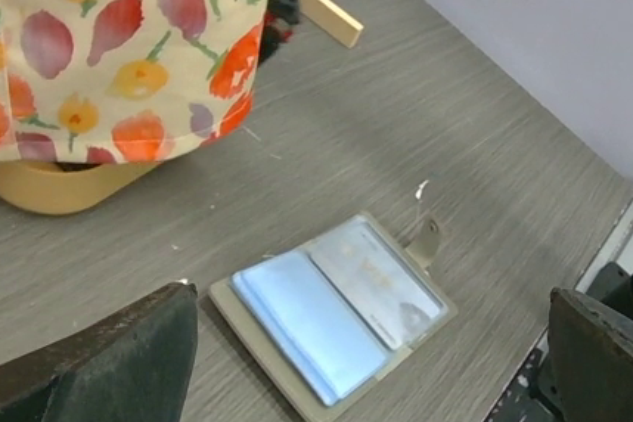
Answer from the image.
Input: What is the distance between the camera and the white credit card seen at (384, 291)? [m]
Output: 0.435 m
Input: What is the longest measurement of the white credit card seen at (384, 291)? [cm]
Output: 9.4 cm
